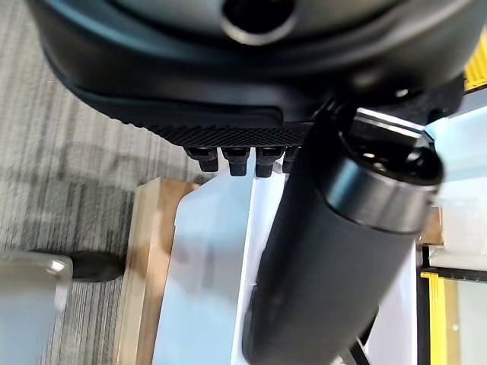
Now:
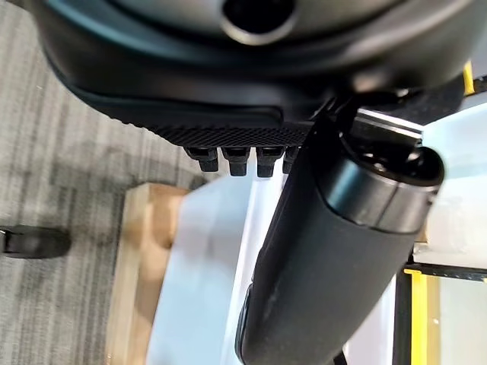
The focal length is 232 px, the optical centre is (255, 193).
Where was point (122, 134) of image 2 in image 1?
[132, 131]
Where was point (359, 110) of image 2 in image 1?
on the gripper
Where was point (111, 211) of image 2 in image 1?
[121, 208]
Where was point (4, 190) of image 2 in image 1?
[13, 185]
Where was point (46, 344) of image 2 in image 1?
[53, 346]
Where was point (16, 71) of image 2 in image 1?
[26, 65]
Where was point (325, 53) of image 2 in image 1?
on the gripper
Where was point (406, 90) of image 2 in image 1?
on the gripper
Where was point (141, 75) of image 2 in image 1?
on the gripper
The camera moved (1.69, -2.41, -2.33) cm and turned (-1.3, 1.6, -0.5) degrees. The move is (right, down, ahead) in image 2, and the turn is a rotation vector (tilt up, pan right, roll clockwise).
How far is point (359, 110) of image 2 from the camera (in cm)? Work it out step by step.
In image 1: it moves with the camera, so can't triangulate
Estimated depth: about 5.5 cm
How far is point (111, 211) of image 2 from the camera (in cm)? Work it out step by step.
In image 1: (121, 208)
Lens distortion: small
Without the rotation = (121, 208) rotated by (1.3, -1.6, 0.5) degrees = (112, 202)
Shift in y = 202 - 211 = -9 px, too small to triangulate
Estimated depth: about 59.1 cm
